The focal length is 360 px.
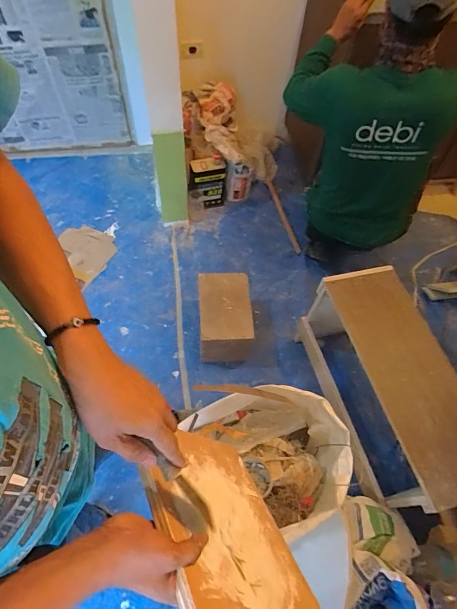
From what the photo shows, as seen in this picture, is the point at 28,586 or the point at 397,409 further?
the point at 397,409

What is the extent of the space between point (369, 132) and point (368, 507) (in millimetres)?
1120

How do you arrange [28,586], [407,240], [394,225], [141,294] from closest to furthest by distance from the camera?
1. [28,586]
2. [394,225]
3. [141,294]
4. [407,240]

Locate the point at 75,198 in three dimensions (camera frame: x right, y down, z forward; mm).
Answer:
(-827, -571, 1960)

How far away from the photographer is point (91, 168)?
6.698 ft

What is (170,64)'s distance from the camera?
1.26 metres

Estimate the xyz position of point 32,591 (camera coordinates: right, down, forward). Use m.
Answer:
(-0.172, 0.252, 0.303)

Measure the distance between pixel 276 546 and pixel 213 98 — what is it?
1.92 m

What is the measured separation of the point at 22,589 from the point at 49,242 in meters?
0.33

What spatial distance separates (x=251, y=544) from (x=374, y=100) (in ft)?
3.94

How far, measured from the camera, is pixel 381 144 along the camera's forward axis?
1.16 meters

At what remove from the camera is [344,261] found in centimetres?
181.4

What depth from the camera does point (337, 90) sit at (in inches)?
46.97

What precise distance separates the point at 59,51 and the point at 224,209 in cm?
103.9

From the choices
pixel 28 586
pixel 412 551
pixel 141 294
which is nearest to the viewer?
pixel 28 586

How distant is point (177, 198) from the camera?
1807mm

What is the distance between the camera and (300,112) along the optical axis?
1335 millimetres

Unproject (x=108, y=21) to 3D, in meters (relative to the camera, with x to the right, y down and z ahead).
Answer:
(-0.529, -1.244, 1.623)

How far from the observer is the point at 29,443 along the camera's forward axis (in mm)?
273

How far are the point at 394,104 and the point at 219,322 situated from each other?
2.898 feet

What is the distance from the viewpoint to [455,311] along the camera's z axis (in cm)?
165.4

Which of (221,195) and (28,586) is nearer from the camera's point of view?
(28,586)

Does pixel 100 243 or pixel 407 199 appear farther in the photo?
pixel 100 243
